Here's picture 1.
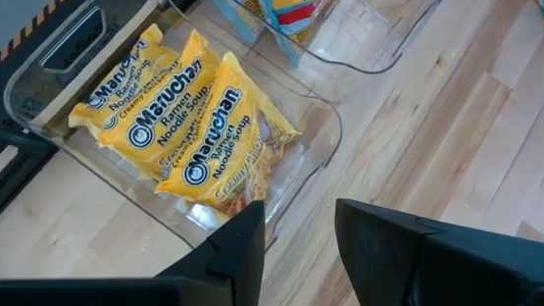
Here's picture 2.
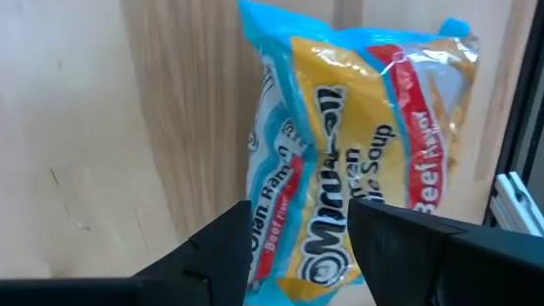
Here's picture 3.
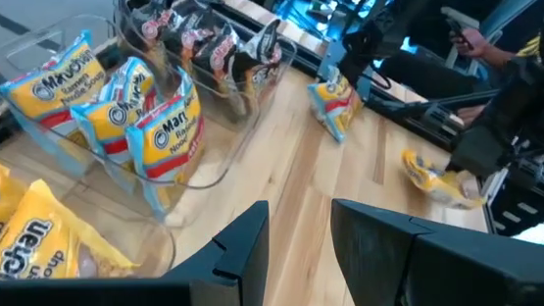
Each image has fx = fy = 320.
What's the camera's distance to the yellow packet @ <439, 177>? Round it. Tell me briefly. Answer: 58 centimetres, roughly.
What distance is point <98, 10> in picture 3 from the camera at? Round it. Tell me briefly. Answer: Approximately 204 centimetres.
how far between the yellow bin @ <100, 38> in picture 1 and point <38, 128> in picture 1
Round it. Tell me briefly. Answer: Looks like 12 centimetres.
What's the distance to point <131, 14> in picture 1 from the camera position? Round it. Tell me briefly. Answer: Close to 35 centimetres.
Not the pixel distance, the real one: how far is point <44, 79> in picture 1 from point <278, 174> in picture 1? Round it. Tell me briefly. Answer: Close to 25 centimetres.
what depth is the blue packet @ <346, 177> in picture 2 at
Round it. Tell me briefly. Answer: 12 centimetres or so.
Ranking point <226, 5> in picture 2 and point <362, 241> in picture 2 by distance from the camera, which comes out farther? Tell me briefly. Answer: Point <226, 5> in picture 2, I'd say.
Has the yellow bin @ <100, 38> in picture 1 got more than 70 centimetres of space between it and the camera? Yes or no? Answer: no
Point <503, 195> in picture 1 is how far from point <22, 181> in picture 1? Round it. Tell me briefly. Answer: Best guess: 56 centimetres.
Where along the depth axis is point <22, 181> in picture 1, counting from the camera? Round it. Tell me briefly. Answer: It's roughly 34 centimetres from the lens.
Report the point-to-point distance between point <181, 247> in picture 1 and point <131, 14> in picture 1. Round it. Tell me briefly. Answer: About 26 centimetres, straight-line.
